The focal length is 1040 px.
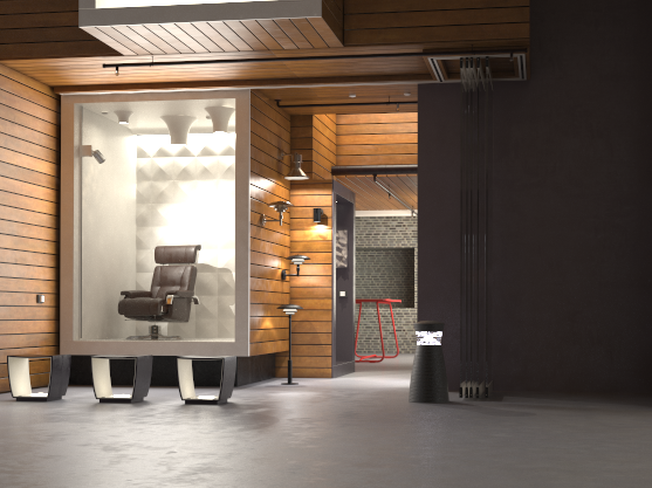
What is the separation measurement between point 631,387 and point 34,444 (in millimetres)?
5946

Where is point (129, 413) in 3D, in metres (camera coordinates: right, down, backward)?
(-1.47, 1.27, -7.79)

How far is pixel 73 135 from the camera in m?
10.9

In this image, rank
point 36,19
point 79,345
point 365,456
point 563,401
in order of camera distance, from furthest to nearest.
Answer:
point 79,345
point 36,19
point 563,401
point 365,456

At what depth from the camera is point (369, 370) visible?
13682mm

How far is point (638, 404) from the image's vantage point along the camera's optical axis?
8484 mm

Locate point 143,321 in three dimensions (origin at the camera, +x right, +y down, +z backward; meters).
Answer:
(-2.17, 0.92, -12.42)

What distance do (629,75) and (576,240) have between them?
166 cm

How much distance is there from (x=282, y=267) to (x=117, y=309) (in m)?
1.94

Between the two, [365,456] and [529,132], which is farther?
[529,132]

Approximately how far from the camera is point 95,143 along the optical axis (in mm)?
11433

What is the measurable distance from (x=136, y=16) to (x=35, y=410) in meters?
3.21

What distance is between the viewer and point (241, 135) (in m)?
10.6

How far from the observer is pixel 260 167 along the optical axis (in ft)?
35.9

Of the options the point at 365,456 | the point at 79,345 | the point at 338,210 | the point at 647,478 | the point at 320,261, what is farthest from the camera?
the point at 338,210

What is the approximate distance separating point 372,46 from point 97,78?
3.00 metres

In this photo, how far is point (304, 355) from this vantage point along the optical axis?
12.0 m

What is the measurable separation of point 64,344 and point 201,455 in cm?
571

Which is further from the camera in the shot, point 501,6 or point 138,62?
point 138,62

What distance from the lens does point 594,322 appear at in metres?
9.87

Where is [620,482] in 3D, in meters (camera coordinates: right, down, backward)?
(1.32, 1.07, -4.52)

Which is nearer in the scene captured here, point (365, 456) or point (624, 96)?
point (365, 456)

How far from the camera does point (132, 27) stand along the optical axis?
8587 mm
